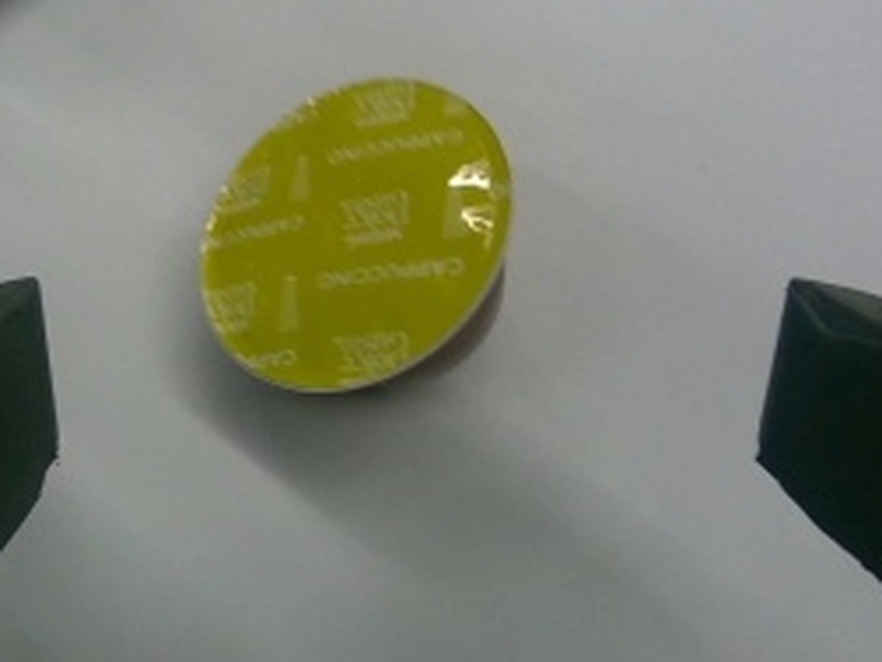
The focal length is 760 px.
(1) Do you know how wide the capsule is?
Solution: 53mm
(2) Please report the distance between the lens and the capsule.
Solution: 116mm
